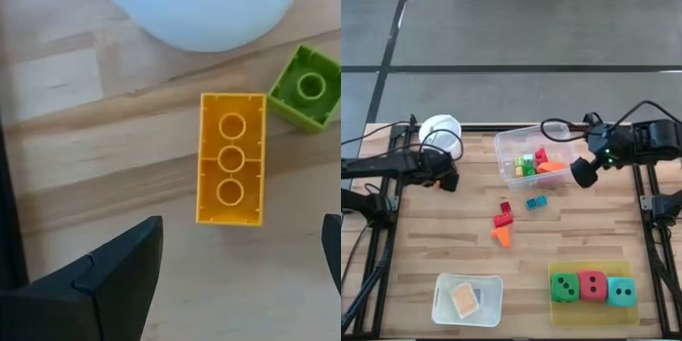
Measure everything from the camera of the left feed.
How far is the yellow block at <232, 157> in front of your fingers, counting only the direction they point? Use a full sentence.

The gripper's remaining advance to be level with the yellow block at <232, 157> is 4.8 centimeters.

